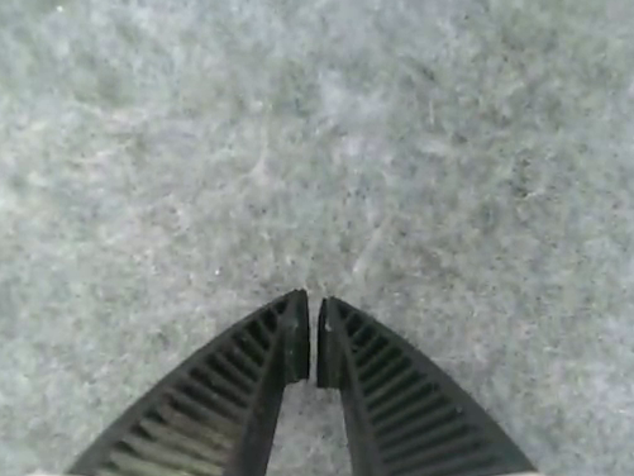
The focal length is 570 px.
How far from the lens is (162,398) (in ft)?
0.309

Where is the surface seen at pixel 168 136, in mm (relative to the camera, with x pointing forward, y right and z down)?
(123, -32, -22)

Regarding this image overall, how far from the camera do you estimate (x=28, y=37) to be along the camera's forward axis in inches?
4.68

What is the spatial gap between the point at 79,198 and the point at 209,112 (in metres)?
0.033

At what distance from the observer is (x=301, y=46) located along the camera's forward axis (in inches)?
4.91

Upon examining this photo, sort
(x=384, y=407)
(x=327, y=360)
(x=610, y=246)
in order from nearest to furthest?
(x=384, y=407), (x=327, y=360), (x=610, y=246)

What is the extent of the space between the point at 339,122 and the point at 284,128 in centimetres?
1.2

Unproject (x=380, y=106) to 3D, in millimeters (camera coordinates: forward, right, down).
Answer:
(127, 14, -29)

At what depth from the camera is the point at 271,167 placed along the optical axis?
12.6 centimetres

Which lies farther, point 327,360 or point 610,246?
point 610,246

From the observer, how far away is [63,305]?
0.123 metres

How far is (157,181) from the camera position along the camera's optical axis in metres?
0.124

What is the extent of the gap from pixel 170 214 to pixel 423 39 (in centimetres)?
6.8

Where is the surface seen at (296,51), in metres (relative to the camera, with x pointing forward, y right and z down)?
(0.125, -0.004, -0.041)

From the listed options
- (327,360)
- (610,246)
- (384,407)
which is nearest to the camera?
(384,407)

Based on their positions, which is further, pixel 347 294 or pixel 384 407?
pixel 347 294

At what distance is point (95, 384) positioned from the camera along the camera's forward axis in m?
0.125

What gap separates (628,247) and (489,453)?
0.078 meters

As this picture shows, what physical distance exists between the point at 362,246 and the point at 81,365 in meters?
0.065

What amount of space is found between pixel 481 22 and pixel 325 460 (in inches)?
4.12

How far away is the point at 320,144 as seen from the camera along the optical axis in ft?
0.415

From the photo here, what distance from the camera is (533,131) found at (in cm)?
13.2
